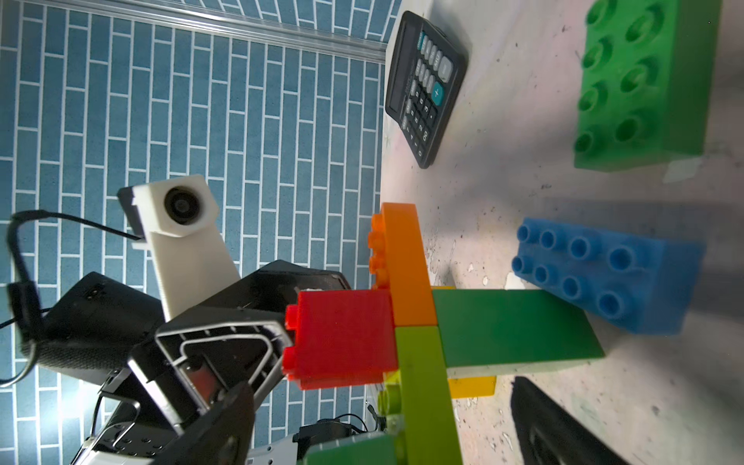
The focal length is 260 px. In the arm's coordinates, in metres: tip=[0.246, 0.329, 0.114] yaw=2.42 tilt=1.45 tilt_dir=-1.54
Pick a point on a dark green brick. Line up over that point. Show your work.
Dark green brick: at (512, 326)
Going straight down, the gripper lands at: (408, 389)
Gap right in the picture ≈ -0.004 m
Gap up in the picture ≈ 0.023 m
Picture right, in the arm's axes = (cos(yaw), sin(yaw)) = (cos(2.42), sin(2.42)) = (-0.751, 0.661)
Picture up, in the arm's axes = (-sin(yaw), cos(yaw)) = (-0.661, -0.751)
Move = gap right × picture right + gap up × picture up = -0.004 × (-0.751, 0.661) + 0.023 × (-0.661, -0.751) = (-0.012, -0.020) m
New position = tip + move = (0.246, 0.329) + (-0.012, -0.020) = (0.234, 0.309) m
Distance to move = √((-0.012)² + (-0.020)²) = 0.023 m
Lined up to begin with (within 0.02 m)? 0.023 ≥ 0.02, so no
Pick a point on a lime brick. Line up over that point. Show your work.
Lime brick: at (422, 395)
Going straight down, the gripper lands at: (408, 389)
Gap right in the picture ≈ 0.002 m
Gap up in the picture ≈ -0.001 m
Picture right, in the arm's axes = (cos(yaw), sin(yaw)) = (cos(2.42), sin(2.42)) = (-0.751, 0.661)
Picture up, in the arm's axes = (-sin(yaw), cos(yaw)) = (-0.661, -0.751)
Move = gap right × picture right + gap up × picture up = 0.002 × (-0.751, 0.661) + (-0.001) × (-0.661, -0.751) = (-0.001, 0.002) m
New position = tip + move = (0.246, 0.329) + (-0.001, 0.002) = (0.245, 0.331) m
Distance to move = √((-0.001)² + 0.002²) = 0.002 m
Lined up to begin with (within 0.02 m)? 0.002 < 0.02, so yes
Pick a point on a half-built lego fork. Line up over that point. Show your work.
Half-built lego fork: at (414, 322)
Going straight down, the gripper lands at: (408, 389)
Gap right in the picture ≈ -0.003 m
Gap up in the picture ≈ 0.023 m
Picture right, in the arm's axes = (cos(yaw), sin(yaw)) = (cos(2.42), sin(2.42)) = (-0.751, 0.661)
Picture up, in the arm's axes = (-sin(yaw), cos(yaw)) = (-0.661, -0.751)
Move = gap right × picture right + gap up × picture up = -0.003 × (-0.751, 0.661) + 0.023 × (-0.661, -0.751) = (-0.013, -0.019) m
New position = tip + move = (0.246, 0.329) + (-0.013, -0.019) = (0.233, 0.310) m
Distance to move = √((-0.013)² + (-0.019)²) = 0.023 m
Lined up to begin with (within 0.02 m)? 0.023 ≥ 0.02, so no
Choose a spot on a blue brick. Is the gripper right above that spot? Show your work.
Blue brick: at (603, 273)
Going straight down, the gripper lands at: (408, 389)
Gap right in the picture ≈ 0.023 m
Gap up in the picture ≈ 0.039 m
Picture right, in the arm's axes = (cos(yaw), sin(yaw)) = (cos(2.42), sin(2.42)) = (-0.751, 0.661)
Picture up, in the arm's axes = (-sin(yaw), cos(yaw)) = (-0.661, -0.751)
Move = gap right × picture right + gap up × picture up = 0.023 × (-0.751, 0.661) + 0.039 × (-0.661, -0.751) = (-0.043, -0.014) m
New position = tip + move = (0.246, 0.329) + (-0.043, -0.014) = (0.203, 0.315) m
Distance to move = √((-0.043)² + (-0.014)²) = 0.045 m
Lined up (within 0.02 m)? 0.045 ≥ 0.02, so no
